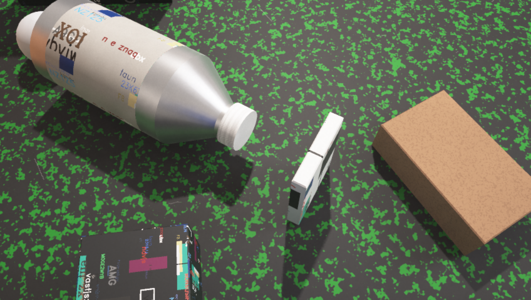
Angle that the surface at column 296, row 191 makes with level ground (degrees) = 90
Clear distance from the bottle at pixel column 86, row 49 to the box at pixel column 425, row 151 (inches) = 3.4
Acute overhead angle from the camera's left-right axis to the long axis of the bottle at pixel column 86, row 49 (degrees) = 31
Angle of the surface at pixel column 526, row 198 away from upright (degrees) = 90
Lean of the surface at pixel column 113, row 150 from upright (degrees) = 90
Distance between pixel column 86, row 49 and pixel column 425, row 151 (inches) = 9.3
